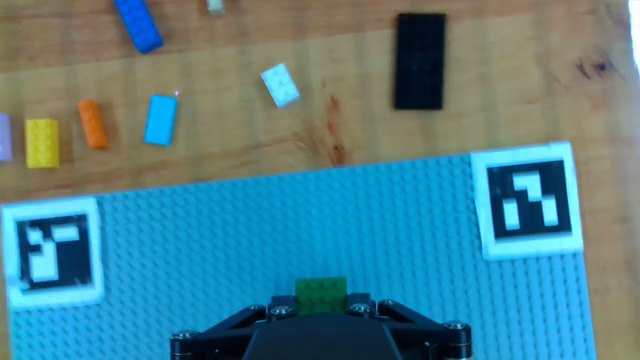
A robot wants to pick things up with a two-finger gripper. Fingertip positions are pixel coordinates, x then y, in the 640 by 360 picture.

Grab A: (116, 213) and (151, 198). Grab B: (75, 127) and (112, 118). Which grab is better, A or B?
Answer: B

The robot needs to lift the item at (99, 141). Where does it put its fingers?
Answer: [[72, 132], [117, 119]]

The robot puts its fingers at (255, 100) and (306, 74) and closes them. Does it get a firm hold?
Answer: Yes

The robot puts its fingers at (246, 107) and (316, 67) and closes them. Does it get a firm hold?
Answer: Yes

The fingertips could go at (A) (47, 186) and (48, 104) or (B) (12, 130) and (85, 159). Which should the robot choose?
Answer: A

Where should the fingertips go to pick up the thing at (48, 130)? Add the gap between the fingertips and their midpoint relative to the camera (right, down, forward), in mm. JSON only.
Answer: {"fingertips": [[41, 96], [50, 193]], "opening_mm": 66, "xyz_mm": [-185, -28, 301]}

